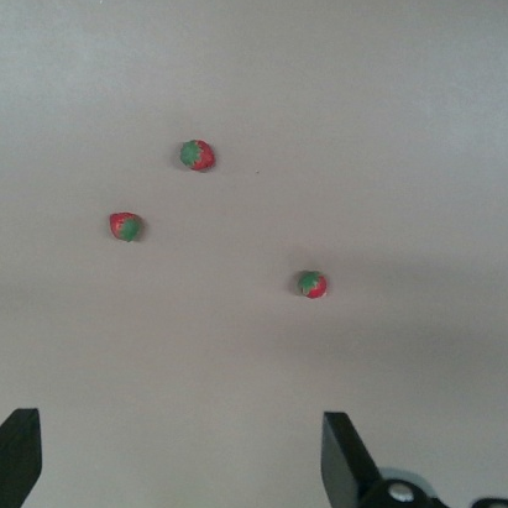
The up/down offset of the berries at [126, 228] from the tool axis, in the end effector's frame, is 0.039 m up.
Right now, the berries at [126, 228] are 0.390 m from the gripper tips.
